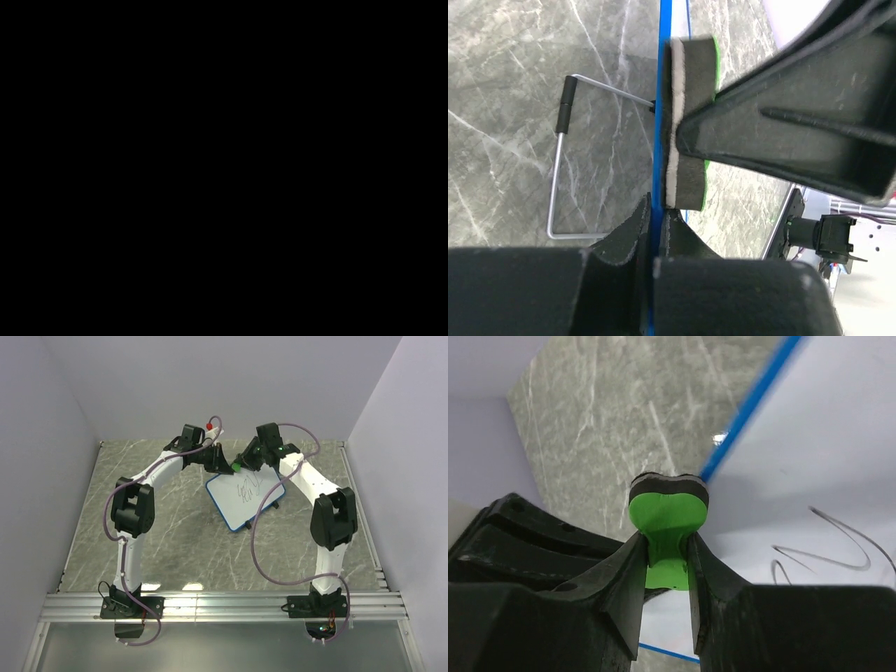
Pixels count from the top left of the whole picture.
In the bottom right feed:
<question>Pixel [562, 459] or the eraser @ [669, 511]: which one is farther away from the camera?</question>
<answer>Pixel [562, 459], by depth.</answer>
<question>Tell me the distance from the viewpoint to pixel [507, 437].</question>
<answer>26.3 in from the camera.</answer>
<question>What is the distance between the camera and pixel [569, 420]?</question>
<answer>It's roughly 19.1 in from the lens.</answer>
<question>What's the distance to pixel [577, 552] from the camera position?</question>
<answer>I'd estimate 6.7 in.</answer>
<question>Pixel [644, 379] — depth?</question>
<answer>It's roughly 13.4 in from the lens.</answer>
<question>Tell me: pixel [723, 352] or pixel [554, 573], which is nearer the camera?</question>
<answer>That would be pixel [554, 573].</answer>
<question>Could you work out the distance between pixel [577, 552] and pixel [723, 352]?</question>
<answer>~8.9 in</answer>
